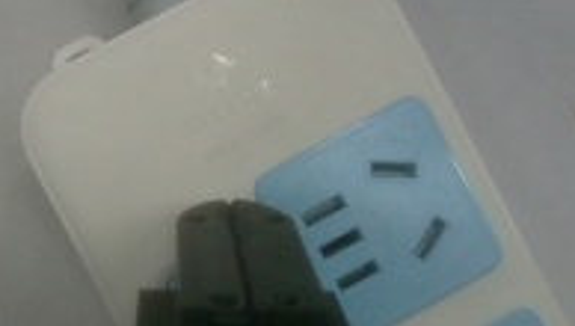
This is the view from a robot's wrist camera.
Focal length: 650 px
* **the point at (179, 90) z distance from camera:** 4.4 in
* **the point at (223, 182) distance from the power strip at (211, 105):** 0.5 in
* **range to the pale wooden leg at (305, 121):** Not in the image
